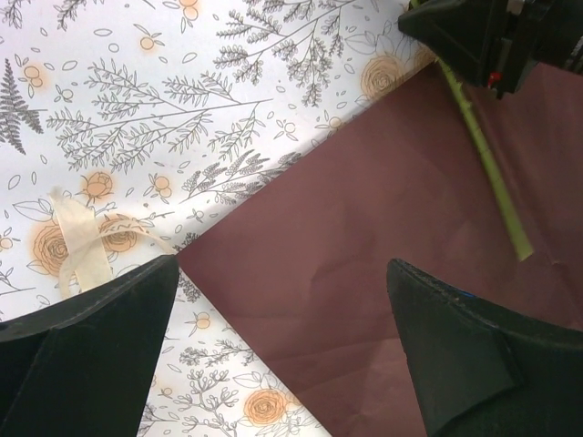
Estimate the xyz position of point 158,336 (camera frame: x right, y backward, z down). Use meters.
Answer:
(-0.046, -0.129, 0.042)

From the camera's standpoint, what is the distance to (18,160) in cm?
24.7

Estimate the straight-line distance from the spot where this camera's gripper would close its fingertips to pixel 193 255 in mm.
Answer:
143

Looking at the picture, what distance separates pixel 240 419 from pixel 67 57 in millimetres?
324

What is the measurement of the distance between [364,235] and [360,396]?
157 millimetres

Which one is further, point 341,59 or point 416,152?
point 416,152

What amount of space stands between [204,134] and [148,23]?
0.083 m

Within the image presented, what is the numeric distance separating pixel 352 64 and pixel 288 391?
28.9cm

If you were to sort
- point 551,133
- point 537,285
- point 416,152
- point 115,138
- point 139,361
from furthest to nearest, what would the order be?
point 537,285 > point 551,133 > point 416,152 > point 115,138 > point 139,361

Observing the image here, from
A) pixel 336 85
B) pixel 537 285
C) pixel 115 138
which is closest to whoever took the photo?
pixel 115 138

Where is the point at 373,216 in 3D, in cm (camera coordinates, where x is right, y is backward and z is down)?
(7.6, -30.3, -0.5)

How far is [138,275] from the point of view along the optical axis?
0.383 ft

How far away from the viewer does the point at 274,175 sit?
28.3 centimetres

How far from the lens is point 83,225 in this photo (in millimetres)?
264

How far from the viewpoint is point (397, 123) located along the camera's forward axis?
0.290 m

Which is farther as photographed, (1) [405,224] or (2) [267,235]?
(1) [405,224]

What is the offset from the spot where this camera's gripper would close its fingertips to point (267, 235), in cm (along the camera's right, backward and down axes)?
(-1.2, -13.7, -0.7)

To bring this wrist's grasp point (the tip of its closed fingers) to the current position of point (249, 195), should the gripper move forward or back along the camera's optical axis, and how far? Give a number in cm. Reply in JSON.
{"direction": "forward", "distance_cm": 13.3}

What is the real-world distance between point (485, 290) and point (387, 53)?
0.786 ft

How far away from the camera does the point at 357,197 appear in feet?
0.974

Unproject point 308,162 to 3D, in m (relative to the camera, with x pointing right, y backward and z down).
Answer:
(0.019, -0.282, -0.047)

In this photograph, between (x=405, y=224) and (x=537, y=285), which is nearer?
(x=405, y=224)

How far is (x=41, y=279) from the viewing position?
0.267 meters

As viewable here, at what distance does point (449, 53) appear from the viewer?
0.811 ft

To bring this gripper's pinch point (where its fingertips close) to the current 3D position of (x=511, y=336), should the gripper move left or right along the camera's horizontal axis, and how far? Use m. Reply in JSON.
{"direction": "right", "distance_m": 0.046}

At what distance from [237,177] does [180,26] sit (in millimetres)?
112

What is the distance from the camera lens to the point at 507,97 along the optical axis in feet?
0.998
